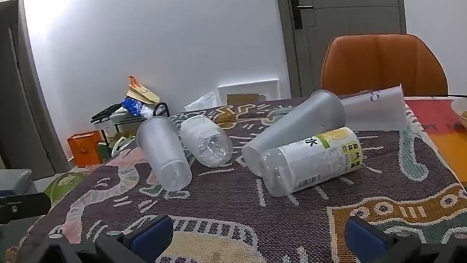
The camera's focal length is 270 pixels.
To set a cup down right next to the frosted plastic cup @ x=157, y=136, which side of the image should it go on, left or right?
left

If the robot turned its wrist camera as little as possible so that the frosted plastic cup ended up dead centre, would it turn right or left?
left

